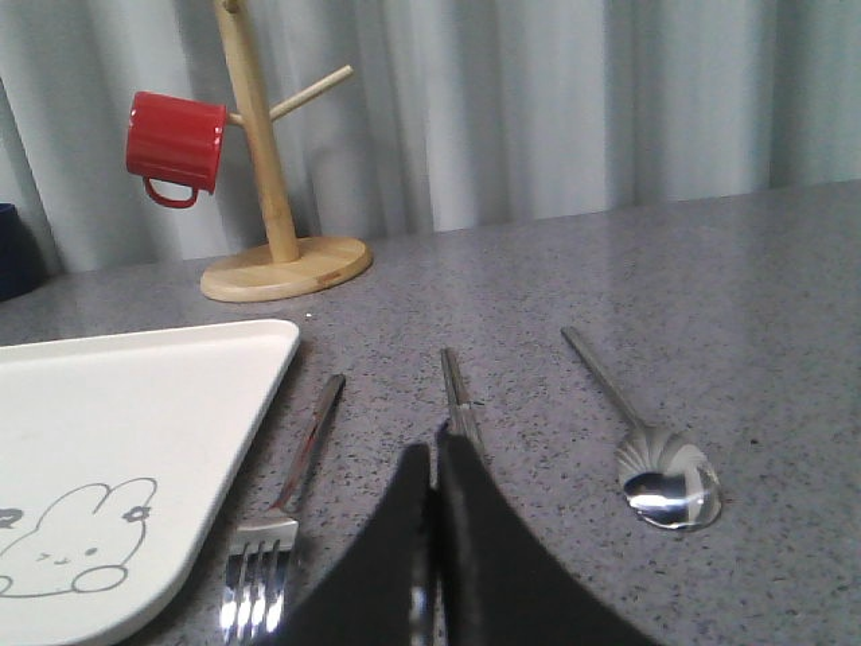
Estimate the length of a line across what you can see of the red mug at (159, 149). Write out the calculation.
Real span ≈ 6.6 cm
Edge pixels: (127, 144), (218, 160)
Span in pixels = √((218 - 127)² + (160 - 144)²) = 92 px
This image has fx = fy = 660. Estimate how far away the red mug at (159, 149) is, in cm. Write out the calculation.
Distance = focal length × real span / span in pixels = 660 × 6.6 / 92 = 47.3 cm
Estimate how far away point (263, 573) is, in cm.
23.0
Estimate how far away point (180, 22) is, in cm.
59.0
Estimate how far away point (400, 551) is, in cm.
7.9
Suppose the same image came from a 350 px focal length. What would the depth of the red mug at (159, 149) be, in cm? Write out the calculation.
Distance = focal length × real span / span in pixels = 350 × 6.6 / 92 = 25.1 cm
